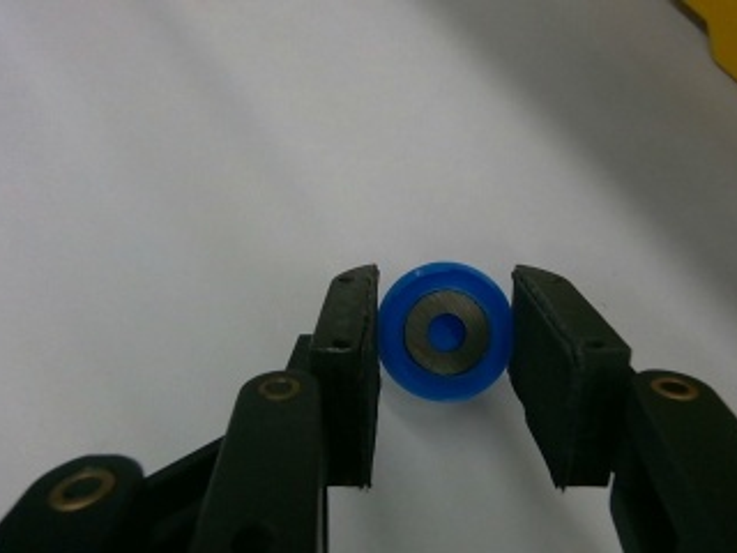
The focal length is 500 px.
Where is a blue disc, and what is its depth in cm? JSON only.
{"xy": [454, 282], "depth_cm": 8.9}
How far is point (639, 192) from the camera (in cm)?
13.9
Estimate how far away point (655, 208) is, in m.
0.138
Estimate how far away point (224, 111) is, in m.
0.150
